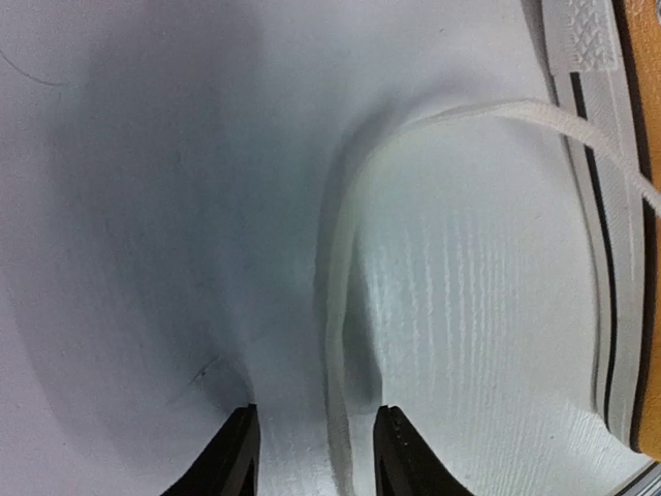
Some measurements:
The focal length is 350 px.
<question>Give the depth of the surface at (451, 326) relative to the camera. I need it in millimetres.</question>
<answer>97 millimetres</answer>
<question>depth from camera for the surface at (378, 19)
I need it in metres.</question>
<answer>0.078 metres</answer>
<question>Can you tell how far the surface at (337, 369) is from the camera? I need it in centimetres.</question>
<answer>9.4 centimetres</answer>
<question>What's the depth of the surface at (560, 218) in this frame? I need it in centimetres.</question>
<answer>9.8 centimetres</answer>
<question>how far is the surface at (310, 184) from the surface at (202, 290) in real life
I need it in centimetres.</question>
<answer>3.8 centimetres</answer>
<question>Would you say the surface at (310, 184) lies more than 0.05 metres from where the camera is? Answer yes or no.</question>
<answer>yes</answer>
